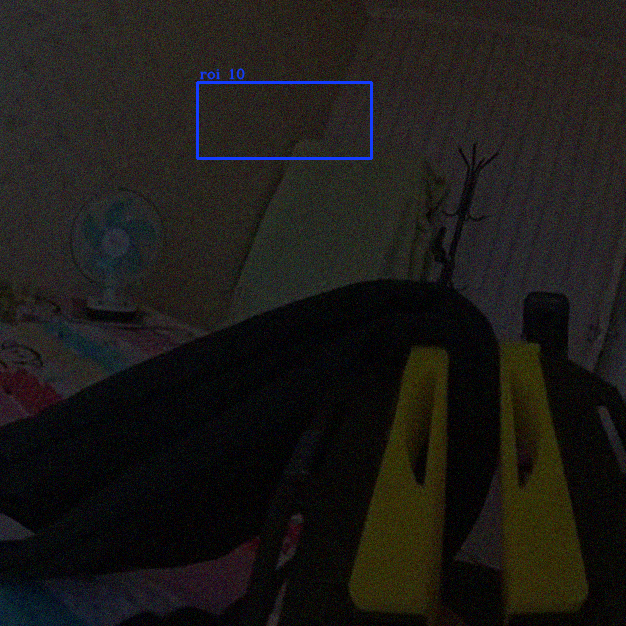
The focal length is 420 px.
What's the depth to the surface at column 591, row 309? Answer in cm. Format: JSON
{"estimate_cm": 229}
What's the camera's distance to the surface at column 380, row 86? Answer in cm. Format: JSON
{"estimate_cm": 308}
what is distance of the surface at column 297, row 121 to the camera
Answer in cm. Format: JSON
{"estimate_cm": 296}
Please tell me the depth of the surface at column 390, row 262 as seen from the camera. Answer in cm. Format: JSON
{"estimate_cm": 261}
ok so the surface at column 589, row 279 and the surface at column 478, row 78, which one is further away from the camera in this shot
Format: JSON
{"estimate": "surface at column 478, row 78"}
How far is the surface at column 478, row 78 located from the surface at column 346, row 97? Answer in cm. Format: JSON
{"estimate_cm": 103}
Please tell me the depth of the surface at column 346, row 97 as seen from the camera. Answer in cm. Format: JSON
{"estimate_cm": 319}
